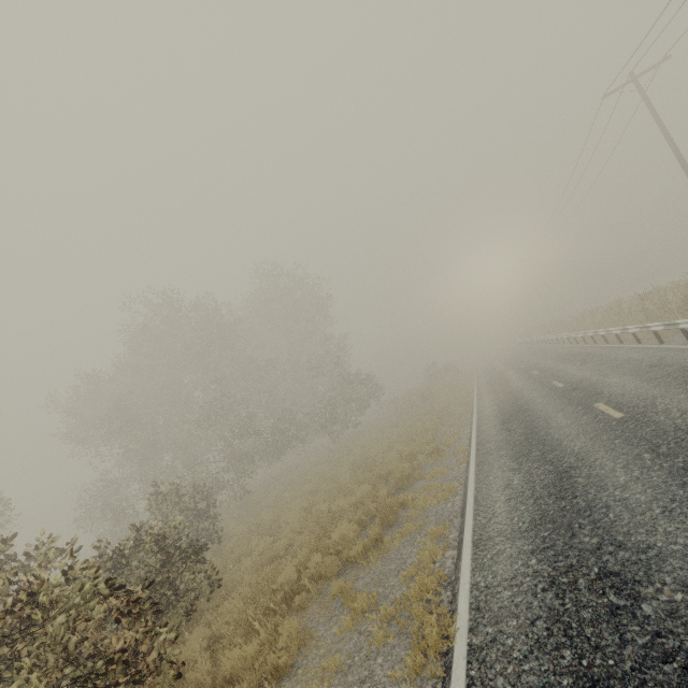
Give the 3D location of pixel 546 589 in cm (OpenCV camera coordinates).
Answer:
(239, 290, 405)

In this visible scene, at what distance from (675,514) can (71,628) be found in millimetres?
8426

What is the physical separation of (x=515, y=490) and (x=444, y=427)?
1135 centimetres

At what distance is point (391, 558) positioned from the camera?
7.02m

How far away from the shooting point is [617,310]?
65.6ft

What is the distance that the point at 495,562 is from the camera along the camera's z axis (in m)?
5.03

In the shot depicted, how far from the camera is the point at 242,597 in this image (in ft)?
25.7

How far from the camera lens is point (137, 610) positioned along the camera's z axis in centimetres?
509

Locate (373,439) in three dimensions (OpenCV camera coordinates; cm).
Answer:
(206, 663, 2397)

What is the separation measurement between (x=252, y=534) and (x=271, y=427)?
13.4 meters

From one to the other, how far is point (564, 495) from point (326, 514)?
7557 millimetres

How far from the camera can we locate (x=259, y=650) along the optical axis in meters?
5.80

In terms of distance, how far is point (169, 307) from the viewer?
87.9 feet

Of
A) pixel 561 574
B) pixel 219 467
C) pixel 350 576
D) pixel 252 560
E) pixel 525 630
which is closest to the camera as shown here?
pixel 525 630

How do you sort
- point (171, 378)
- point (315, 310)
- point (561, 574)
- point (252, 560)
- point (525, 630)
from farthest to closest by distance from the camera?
1. point (315, 310)
2. point (171, 378)
3. point (252, 560)
4. point (561, 574)
5. point (525, 630)

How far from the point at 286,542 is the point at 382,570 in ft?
15.5

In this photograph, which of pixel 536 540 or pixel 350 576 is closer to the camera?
pixel 536 540

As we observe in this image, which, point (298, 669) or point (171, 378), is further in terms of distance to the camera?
point (171, 378)

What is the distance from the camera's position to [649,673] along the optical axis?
2719 millimetres

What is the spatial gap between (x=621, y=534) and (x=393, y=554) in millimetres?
4260

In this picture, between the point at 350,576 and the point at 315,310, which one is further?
the point at 315,310

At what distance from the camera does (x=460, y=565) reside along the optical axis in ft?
17.9

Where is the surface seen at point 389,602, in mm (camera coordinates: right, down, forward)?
(748, 4230, 5629)
